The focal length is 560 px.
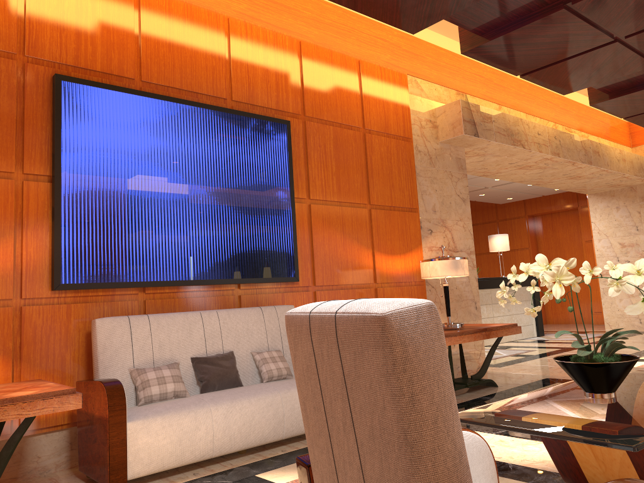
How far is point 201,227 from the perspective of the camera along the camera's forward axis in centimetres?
431

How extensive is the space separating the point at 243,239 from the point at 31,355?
68.1 inches

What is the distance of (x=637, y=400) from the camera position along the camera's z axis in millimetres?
2215

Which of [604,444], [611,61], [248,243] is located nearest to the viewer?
[604,444]

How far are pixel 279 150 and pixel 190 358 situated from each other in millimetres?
1989

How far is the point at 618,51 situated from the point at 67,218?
17.7 feet

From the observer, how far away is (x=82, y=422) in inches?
130

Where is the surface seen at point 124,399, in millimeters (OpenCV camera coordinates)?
(-1088, 992, 3076)

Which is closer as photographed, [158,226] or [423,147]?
[158,226]

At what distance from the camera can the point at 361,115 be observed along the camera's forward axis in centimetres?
582

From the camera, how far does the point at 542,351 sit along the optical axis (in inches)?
320

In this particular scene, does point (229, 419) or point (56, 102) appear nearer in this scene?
point (229, 419)

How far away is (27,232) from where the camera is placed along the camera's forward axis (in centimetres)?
355

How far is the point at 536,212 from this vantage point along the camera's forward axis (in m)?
13.6

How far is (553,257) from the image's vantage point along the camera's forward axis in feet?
44.6

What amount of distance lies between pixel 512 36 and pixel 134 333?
418cm

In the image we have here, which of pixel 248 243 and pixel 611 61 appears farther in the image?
pixel 611 61

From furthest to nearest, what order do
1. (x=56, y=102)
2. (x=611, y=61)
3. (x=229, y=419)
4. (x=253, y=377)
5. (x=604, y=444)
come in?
(x=611, y=61)
(x=253, y=377)
(x=56, y=102)
(x=229, y=419)
(x=604, y=444)

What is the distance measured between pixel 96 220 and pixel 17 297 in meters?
0.68

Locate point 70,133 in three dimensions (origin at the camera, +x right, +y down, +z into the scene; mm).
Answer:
(-1697, -578, 3763)

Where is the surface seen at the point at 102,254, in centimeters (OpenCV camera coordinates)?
(-149, 24, 378)

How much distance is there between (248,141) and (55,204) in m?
1.65

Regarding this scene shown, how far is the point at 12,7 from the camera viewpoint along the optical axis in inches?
145
